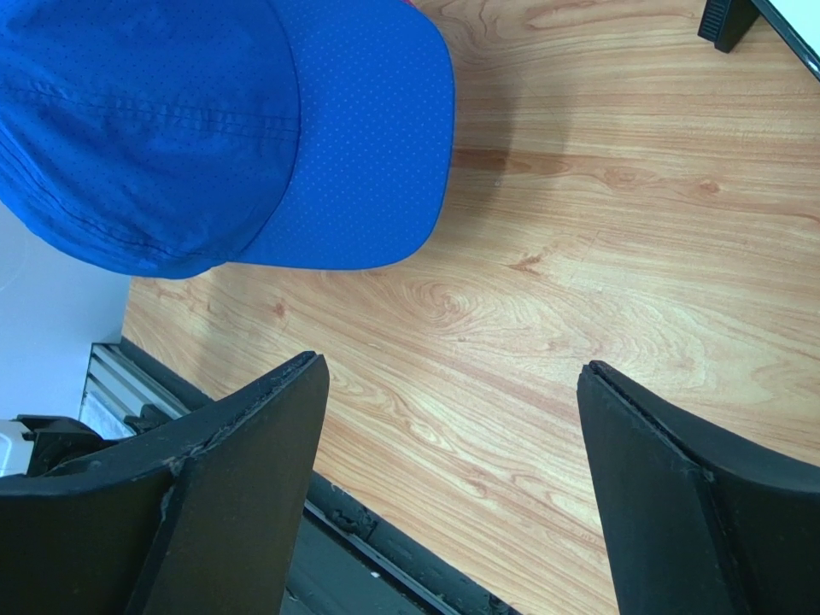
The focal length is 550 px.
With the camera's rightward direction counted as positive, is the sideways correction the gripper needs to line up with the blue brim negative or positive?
negative

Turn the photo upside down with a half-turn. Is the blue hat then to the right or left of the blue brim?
right

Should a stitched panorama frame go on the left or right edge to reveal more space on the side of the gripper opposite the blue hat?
right

